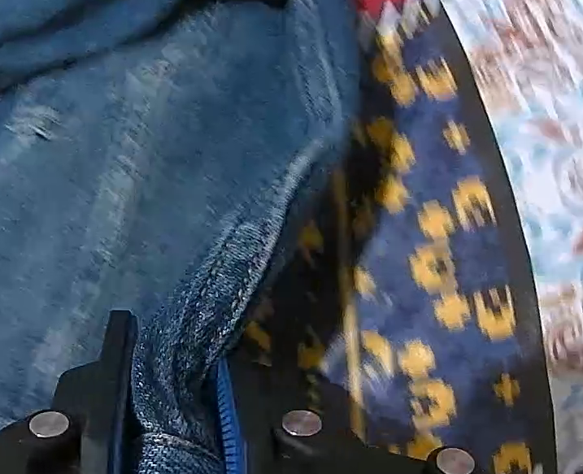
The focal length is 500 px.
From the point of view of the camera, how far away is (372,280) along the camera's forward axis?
0.133 m

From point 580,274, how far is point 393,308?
53mm

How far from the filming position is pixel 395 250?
0.134 meters

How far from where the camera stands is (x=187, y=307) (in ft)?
0.336

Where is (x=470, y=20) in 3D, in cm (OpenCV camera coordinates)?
(6.3, -6.8, 14.8)

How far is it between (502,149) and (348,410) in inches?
3.21

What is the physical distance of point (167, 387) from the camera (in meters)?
0.094

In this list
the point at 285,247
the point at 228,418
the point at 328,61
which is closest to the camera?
the point at 228,418

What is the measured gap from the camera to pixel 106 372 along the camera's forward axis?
0.087 meters

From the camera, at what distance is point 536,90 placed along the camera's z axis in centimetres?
13.5

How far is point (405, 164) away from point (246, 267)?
0.198 ft

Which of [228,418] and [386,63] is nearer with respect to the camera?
[228,418]

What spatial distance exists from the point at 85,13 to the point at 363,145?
13.7 centimetres

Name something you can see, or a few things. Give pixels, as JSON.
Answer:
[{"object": "jacket", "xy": [59, 91]}]

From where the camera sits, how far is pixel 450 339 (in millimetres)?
121

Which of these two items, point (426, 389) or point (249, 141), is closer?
point (426, 389)

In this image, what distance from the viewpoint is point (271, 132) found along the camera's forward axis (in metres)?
0.149

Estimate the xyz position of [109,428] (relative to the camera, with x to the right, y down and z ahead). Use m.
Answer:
(-0.029, 0.032, 0.075)
